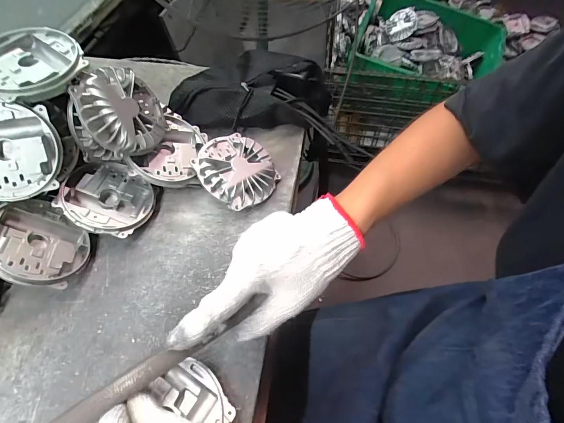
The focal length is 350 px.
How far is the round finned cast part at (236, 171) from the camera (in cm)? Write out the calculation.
Edges: (208, 140), (266, 200)
Real size ≈ 11.4 cm
Size in the image = √((266 - 208)² + (200 - 140)²) = 83 px
Distance = focal length · real size / size in the image = 350 · 11.4 / 83 = 48.1 cm
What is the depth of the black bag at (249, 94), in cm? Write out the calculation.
Edges: (169, 97), (330, 93)
Real size ≈ 26.6 cm
Size in the image = √((330 - 169)² + (97 - 93)²) = 161 px
Distance = focal length · real size / size in the image = 350 · 26.6 / 161 = 57.8 cm
